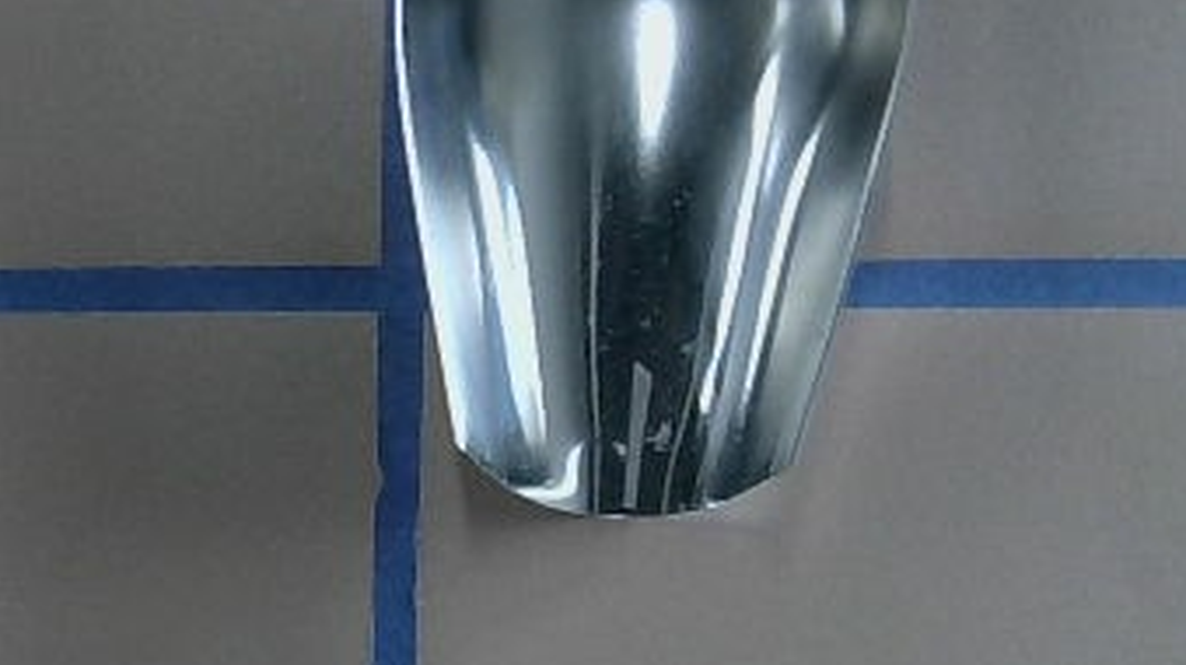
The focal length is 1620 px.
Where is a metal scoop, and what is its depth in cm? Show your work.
Pixel: (652, 127)
Endpoints: (400, 127), (886, 127)
Span in pixels = 886 - 400 = 486 px
Physical span ≈ 9.3 cm
Distance from the camera = focal length × physical span / span in pixels = 1620 × 9.3 / 486 = 31.0 cm
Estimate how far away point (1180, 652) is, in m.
0.334
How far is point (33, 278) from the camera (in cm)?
36.4
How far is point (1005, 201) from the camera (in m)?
0.336
